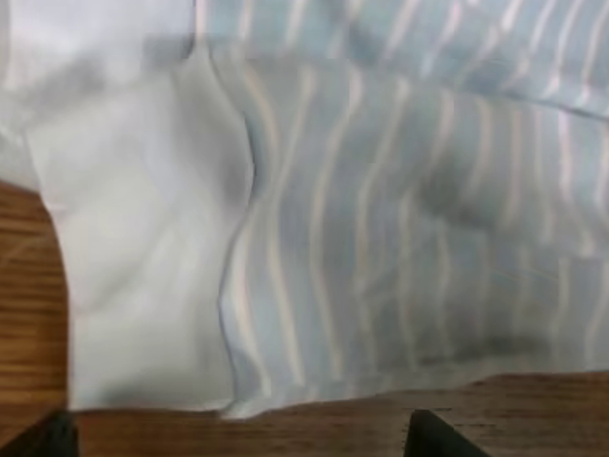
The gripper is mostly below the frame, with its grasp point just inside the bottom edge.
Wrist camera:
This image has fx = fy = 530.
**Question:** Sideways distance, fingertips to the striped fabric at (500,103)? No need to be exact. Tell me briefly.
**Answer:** From here, 7 cm right.

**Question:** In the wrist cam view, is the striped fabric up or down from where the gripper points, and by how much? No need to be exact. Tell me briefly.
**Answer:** Roughly 5 cm up.

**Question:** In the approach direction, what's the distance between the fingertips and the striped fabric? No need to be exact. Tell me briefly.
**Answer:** 7 cm.

